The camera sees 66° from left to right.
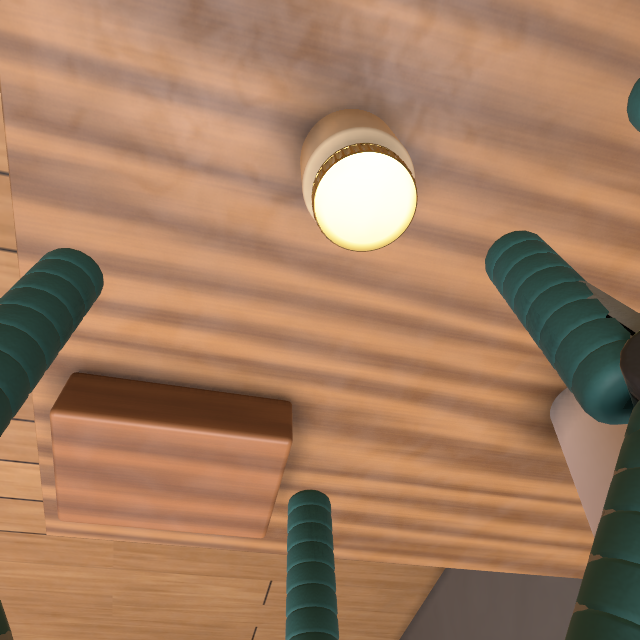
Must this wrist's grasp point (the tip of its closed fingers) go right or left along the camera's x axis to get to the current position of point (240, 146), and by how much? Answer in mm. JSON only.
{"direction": "left", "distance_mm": 56}

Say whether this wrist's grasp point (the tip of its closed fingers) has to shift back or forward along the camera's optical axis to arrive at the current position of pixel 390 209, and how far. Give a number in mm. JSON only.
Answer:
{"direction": "forward", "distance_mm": 175}

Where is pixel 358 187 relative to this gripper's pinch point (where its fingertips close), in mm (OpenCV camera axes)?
(28, -90, 167)

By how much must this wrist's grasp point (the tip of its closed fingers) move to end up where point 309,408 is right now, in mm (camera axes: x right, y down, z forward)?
(-6, 84, 398)

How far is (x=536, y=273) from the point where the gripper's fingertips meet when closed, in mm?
61

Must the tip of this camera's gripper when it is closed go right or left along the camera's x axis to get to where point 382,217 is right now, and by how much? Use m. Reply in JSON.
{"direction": "right", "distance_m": 0.044}

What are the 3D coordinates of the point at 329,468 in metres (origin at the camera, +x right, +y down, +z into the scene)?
(0.011, 0.175, 0.581)

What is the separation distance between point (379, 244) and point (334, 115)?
107 mm

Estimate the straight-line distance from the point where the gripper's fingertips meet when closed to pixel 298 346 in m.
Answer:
0.35

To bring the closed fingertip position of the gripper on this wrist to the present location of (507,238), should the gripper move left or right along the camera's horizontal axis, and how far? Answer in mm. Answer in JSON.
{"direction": "right", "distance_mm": 46}

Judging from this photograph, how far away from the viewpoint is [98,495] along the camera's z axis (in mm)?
495

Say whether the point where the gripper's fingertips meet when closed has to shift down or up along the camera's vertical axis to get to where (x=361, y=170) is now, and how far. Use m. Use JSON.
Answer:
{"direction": "up", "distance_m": 0.099}

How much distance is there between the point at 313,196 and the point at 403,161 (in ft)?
0.19

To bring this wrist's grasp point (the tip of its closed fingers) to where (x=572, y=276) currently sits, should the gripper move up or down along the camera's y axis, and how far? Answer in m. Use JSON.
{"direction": "up", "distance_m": 0.019}

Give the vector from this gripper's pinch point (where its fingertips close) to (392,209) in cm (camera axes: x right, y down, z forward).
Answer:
(5.0, -7.9, 17.5)

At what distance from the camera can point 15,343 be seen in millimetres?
81

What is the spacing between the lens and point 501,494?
62.7cm

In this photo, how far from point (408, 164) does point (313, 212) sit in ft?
0.23

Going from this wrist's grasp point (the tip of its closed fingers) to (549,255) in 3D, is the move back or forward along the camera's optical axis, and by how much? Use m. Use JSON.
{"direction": "back", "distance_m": 0.031}

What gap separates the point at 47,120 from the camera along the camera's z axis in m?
0.36
